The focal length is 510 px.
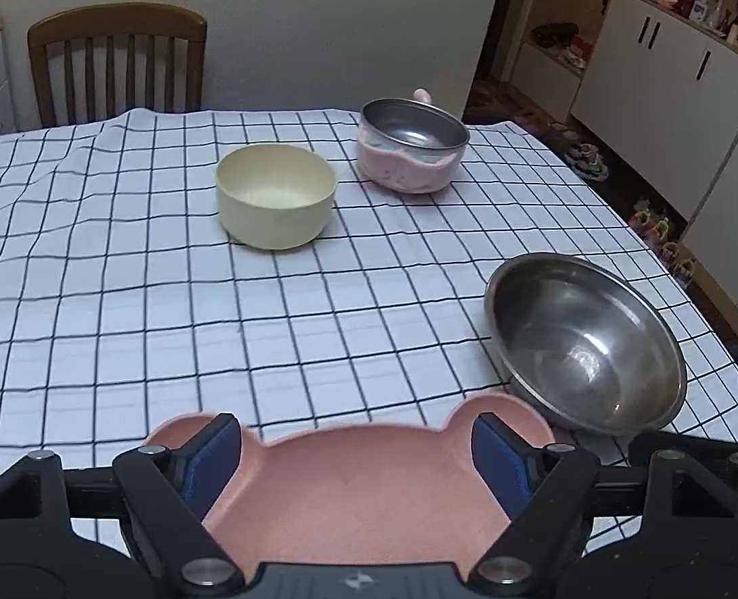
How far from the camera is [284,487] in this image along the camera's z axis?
260mm

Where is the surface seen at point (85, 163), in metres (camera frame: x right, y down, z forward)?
(-0.320, -0.155, 0.494)

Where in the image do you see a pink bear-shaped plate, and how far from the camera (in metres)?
(357, 500), 0.271 metres

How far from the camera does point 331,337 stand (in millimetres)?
394

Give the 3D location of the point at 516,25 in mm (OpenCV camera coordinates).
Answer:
(943, -1731, 2777)

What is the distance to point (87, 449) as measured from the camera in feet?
0.936

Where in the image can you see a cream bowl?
(276,196)

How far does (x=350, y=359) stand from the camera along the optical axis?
38.3 centimetres

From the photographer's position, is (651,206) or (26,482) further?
(651,206)

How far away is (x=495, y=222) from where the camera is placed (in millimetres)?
554

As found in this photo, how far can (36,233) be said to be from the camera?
41.3 centimetres

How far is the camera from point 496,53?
9.874 ft

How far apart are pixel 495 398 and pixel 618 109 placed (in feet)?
8.099

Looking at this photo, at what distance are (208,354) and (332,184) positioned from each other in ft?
0.632

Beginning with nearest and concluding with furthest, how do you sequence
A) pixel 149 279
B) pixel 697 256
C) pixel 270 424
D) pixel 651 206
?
1. pixel 270 424
2. pixel 149 279
3. pixel 697 256
4. pixel 651 206

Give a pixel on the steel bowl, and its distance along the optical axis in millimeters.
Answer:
(586, 352), 432 millimeters

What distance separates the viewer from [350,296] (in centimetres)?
42.9

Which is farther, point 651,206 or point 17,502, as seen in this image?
point 651,206

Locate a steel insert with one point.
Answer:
(411,139)

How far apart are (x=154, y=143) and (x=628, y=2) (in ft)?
8.051

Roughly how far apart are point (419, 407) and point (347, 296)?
0.119m
